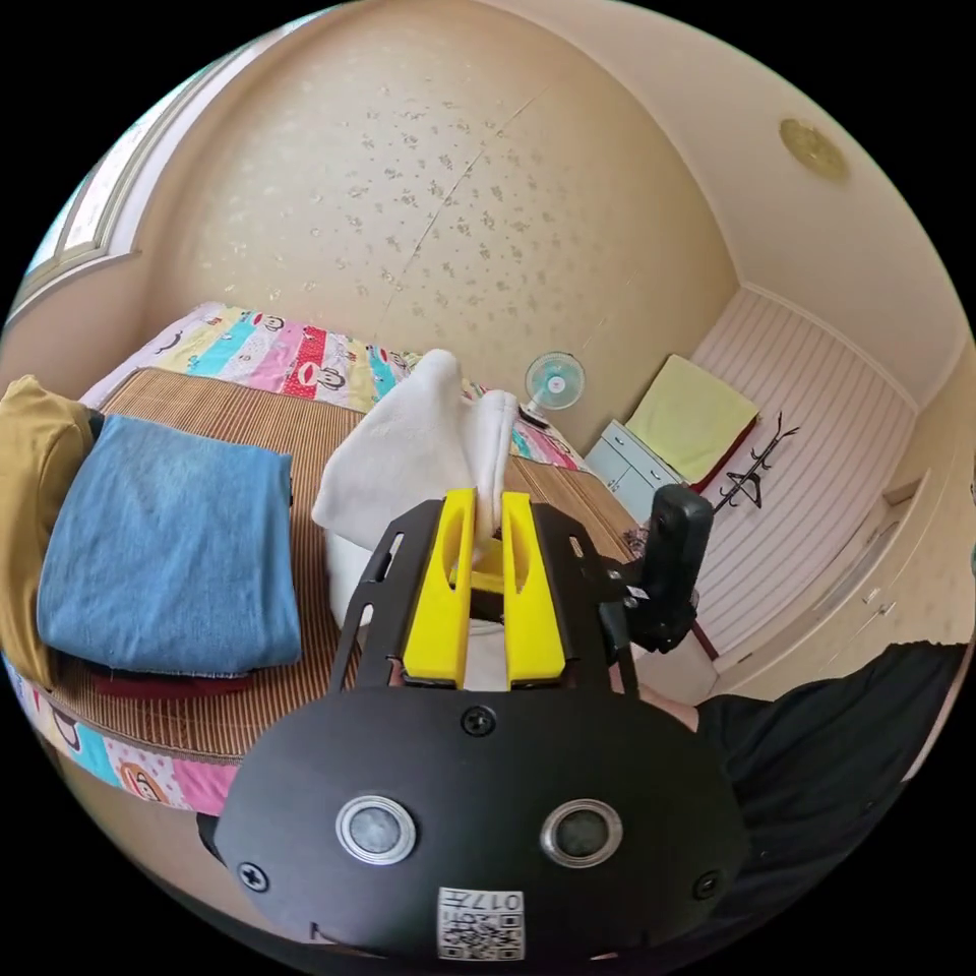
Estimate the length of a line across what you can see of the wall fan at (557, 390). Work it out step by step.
True size: about 41.7 cm
Edge pixels: (526, 384), (581, 396)
Size in the image = sqrt((581 - 526)^2 + (396 - 384)^2) = 56 px
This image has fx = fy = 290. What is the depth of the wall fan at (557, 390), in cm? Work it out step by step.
Distance from the camera = focal length * true size / size in the image = 290 * 41.7 / 56 = 215.9 cm
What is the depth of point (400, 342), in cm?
167.4
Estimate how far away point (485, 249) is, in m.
1.427
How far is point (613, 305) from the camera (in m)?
2.023
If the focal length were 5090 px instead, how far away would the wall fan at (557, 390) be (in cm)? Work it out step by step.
Distance from the camera = focal length * true size / size in the image = 5090 * 41.7 / 56 = 3790.2 cm
